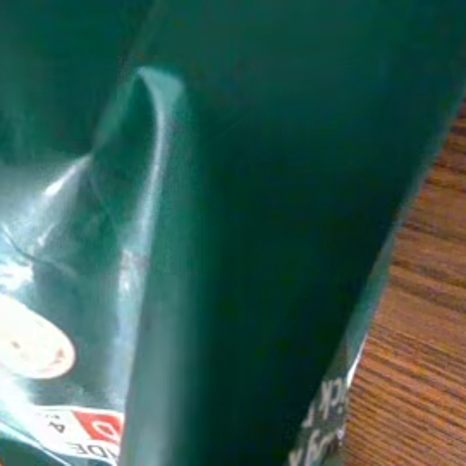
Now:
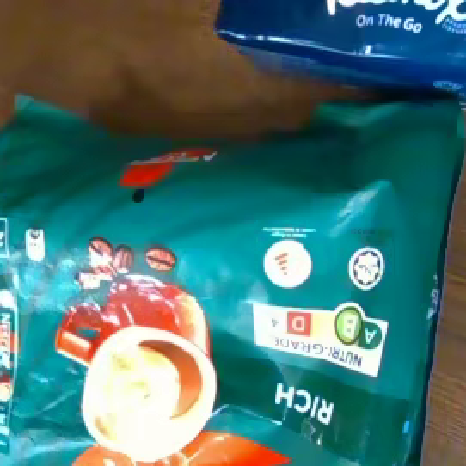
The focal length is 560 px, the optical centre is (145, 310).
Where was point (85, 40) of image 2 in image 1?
out of view
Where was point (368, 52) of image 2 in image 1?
out of view
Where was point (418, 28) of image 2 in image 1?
out of view
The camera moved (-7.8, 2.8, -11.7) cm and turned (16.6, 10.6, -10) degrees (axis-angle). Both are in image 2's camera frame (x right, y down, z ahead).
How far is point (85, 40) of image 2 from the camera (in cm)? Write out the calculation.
In image 1: out of view, so can't triangulate
Depth by eye ≈ 29.0 cm
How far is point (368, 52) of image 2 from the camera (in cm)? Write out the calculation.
In image 1: out of view, so can't triangulate
Depth by eye ≈ 17.0 cm
